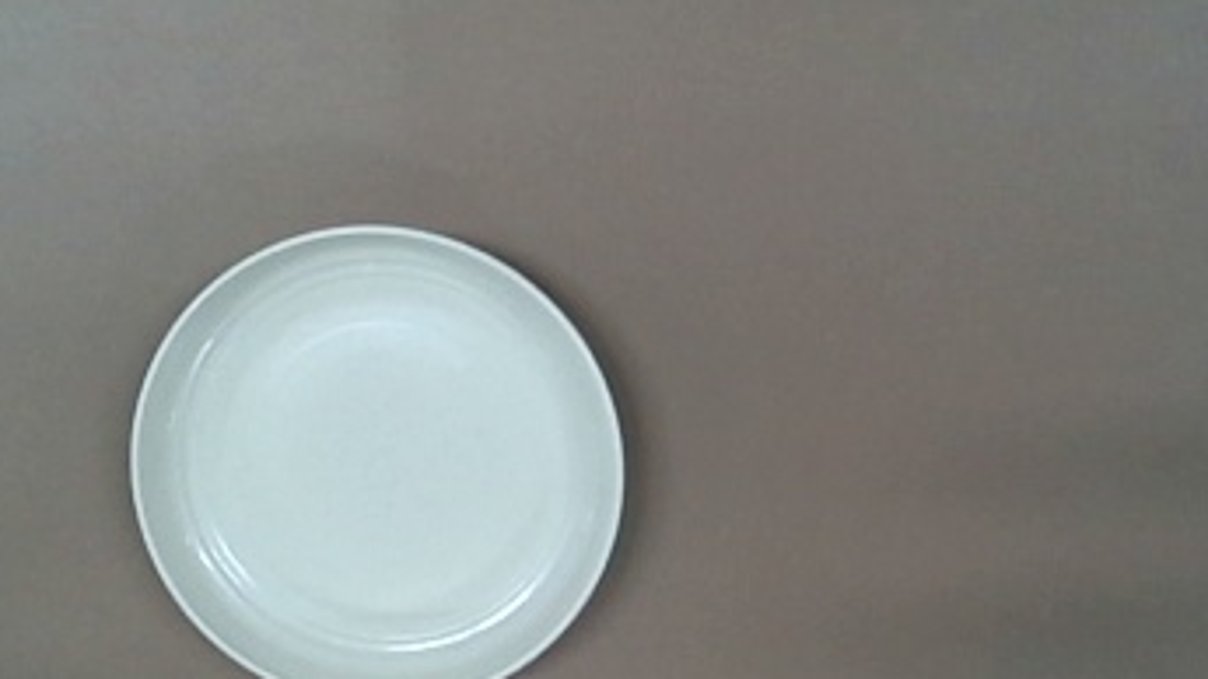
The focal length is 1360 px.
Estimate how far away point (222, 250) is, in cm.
55.6
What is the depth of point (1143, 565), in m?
0.57
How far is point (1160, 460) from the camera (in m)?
0.56
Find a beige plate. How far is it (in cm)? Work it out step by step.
Position in the image: (379, 460)
Opposite edges: (141, 388), (616, 547)
Size in the image = √((616 − 141)² + (547 − 388)²) = 501 px
True size ≈ 20.1 cm
Depth = focal length × true size ÷ size in the image = 1360 × 20.1 ÷ 501 = 54.6 cm
